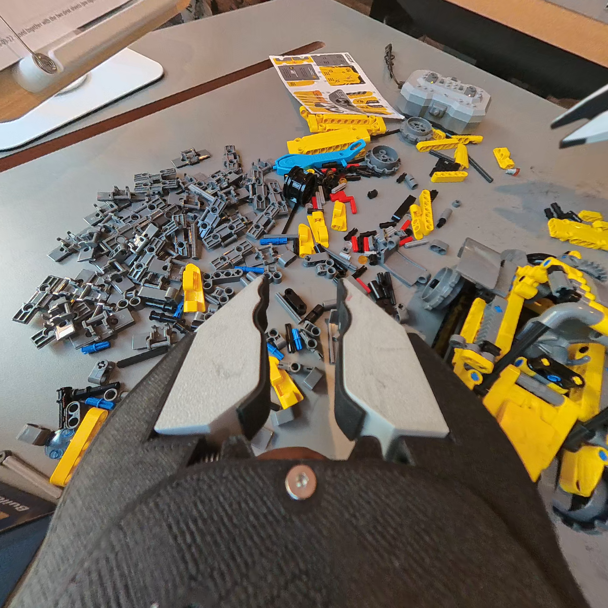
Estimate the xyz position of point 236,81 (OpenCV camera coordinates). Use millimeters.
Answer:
(-91, -296, 340)

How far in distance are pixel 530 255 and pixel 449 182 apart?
0.437 ft

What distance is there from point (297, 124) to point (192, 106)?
129 millimetres

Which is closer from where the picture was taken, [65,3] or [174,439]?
[174,439]

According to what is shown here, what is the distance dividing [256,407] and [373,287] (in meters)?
0.162

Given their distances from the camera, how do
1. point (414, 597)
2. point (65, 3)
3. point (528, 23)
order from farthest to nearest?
point (528, 23) > point (65, 3) > point (414, 597)

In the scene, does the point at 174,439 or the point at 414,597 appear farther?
the point at 174,439

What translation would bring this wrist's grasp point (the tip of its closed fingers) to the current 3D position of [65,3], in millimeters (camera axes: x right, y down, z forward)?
(-191, -226, 52)

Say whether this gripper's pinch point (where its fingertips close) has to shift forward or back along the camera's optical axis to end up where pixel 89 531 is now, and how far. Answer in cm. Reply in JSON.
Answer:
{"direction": "back", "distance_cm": 10.6}

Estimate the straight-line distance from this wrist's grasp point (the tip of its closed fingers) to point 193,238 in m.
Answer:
0.117

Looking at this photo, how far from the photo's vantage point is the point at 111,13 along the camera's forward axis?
23.3 cm

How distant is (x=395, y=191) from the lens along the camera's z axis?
0.894 ft

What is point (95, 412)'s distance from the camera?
0.505 ft

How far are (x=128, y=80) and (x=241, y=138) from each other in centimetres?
17.0

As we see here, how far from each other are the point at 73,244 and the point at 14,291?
52 mm

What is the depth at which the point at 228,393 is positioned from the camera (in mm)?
71

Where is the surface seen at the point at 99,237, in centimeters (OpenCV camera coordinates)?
(-16.7, -5.4, 20.8)

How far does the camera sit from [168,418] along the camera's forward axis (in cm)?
6.5

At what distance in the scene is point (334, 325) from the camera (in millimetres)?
197

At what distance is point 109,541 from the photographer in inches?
1.67

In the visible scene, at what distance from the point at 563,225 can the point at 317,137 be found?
270mm

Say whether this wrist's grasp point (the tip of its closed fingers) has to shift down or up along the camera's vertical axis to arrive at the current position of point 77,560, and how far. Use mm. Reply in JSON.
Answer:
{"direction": "down", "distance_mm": 58}

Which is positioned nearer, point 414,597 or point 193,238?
point 414,597

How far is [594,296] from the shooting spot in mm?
122

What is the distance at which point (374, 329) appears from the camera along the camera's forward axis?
94mm

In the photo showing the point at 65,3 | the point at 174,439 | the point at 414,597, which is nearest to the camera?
the point at 414,597

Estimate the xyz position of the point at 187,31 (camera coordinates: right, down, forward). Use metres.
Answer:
(-0.177, -0.414, 0.388)
